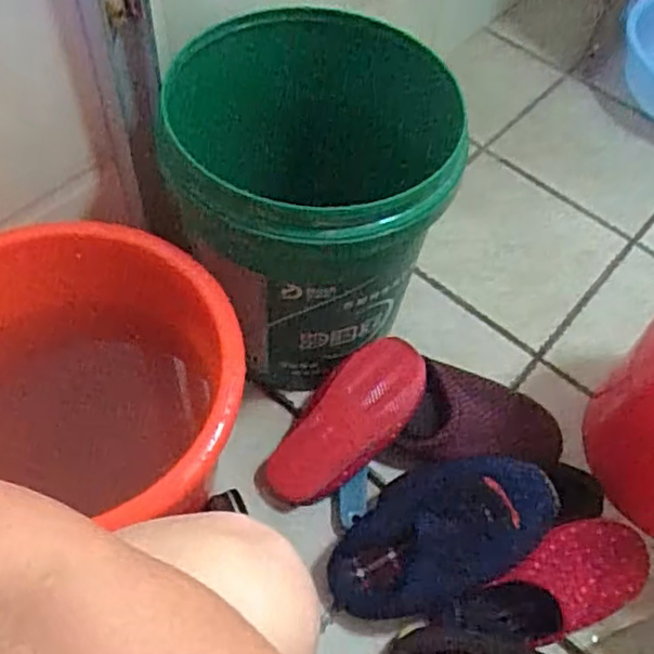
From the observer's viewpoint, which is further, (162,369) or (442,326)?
(442,326)

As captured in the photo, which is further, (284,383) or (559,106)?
(559,106)

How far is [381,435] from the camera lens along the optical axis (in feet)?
2.740

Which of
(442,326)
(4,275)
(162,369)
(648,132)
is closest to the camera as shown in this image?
(4,275)

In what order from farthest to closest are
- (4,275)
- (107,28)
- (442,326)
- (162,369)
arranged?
(442,326) → (162,369) → (4,275) → (107,28)

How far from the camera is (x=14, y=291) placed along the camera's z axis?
735mm

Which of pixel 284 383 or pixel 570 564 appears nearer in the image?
pixel 570 564

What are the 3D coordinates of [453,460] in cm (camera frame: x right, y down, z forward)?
(14.9, 15.8, 80.6)

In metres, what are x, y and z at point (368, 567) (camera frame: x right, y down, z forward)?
(0.047, 0.270, 0.765)

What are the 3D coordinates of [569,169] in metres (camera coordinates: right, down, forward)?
(0.429, -0.279, 1.207)

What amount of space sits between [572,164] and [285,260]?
0.751 metres

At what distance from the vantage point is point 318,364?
0.868 metres

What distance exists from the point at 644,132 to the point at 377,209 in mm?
856

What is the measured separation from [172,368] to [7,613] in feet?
1.978

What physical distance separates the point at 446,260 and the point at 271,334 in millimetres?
398

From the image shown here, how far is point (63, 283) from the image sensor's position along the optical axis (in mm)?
721

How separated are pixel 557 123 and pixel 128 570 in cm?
119.5

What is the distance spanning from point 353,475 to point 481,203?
549 mm

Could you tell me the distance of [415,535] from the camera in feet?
2.469

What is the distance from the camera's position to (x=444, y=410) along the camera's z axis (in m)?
0.840

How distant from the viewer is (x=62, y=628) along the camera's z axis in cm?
25.1

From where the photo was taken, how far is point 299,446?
859 millimetres

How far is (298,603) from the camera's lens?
0.338 meters
